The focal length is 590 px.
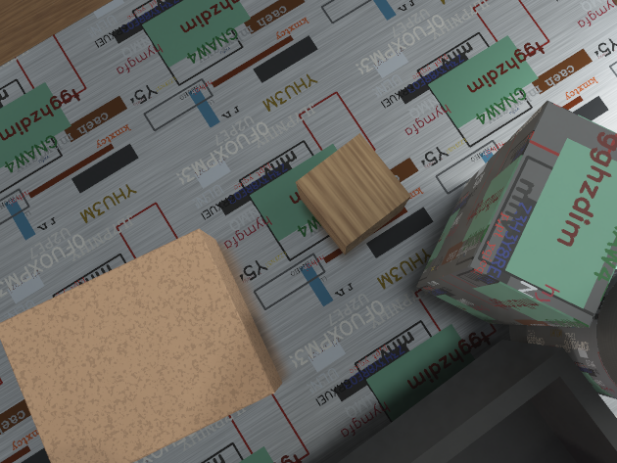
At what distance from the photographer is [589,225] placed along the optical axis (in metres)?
0.27

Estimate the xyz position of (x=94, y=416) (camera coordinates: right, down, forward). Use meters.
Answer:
(-0.139, 0.121, 0.385)

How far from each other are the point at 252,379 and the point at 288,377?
62 mm

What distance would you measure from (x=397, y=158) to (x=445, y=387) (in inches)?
7.03

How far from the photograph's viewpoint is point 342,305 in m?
0.45

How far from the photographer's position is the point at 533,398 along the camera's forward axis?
0.41 metres

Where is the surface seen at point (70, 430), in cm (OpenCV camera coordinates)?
(-15.5, 12.9, 38.5)

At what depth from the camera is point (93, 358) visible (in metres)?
0.39

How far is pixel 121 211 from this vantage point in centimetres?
46.5

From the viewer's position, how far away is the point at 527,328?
397 mm

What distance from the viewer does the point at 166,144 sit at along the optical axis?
472mm

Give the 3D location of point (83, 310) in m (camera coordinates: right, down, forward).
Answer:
(-0.149, 0.053, 0.396)

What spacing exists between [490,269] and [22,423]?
36.8cm

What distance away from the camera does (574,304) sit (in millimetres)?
267

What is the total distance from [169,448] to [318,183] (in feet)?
0.74

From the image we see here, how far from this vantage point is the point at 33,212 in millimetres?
468
